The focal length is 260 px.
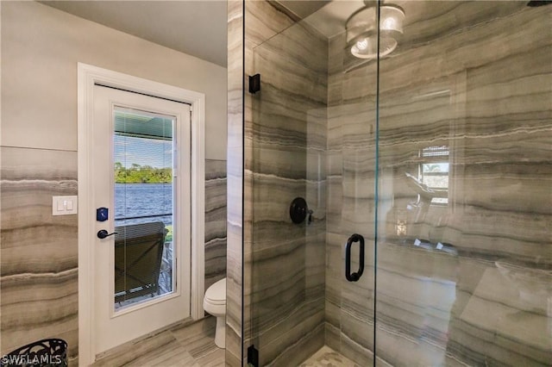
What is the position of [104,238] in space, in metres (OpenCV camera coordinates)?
(-1.25, 0.40, 1.87)

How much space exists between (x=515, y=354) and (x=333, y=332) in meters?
0.98

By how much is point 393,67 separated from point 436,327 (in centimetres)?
153

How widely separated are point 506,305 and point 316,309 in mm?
1057

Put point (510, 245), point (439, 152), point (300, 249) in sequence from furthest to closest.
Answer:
point (300, 249) → point (439, 152) → point (510, 245)

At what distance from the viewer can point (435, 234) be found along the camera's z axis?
4.76 ft

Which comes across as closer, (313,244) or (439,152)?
(439,152)

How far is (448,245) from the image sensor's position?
1404mm

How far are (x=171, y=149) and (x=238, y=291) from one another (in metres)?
1.37

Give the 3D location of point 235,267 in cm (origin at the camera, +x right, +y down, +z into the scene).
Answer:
(-22, 46, 139)

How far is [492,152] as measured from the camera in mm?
1244

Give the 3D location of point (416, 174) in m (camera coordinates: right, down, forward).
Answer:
(0.83, -0.05, 1.52)

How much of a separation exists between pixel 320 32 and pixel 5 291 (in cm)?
250

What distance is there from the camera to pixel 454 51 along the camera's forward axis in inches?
53.2

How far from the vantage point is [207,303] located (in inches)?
75.6

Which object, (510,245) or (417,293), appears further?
(417,293)

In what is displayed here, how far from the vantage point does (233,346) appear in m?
1.42

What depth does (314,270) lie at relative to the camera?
5.93 ft

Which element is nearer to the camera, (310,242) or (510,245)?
(510,245)

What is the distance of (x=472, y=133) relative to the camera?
1.30 meters

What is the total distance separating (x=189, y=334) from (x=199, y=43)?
2.36 meters

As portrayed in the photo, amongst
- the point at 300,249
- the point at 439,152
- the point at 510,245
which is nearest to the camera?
the point at 510,245

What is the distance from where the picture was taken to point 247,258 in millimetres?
1380
